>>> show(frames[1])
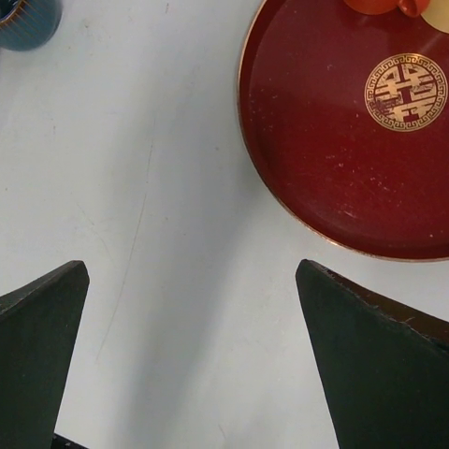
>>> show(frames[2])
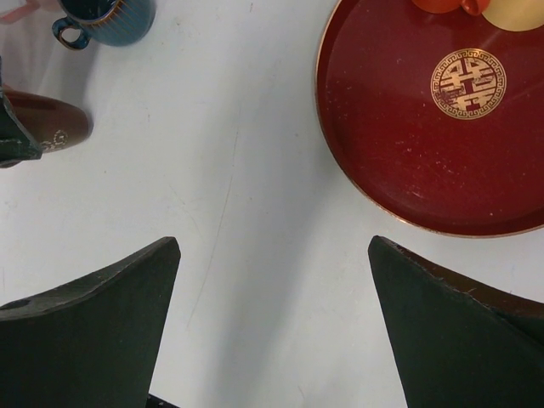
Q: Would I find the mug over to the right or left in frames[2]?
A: left
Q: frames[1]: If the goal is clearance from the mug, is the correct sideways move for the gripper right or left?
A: right
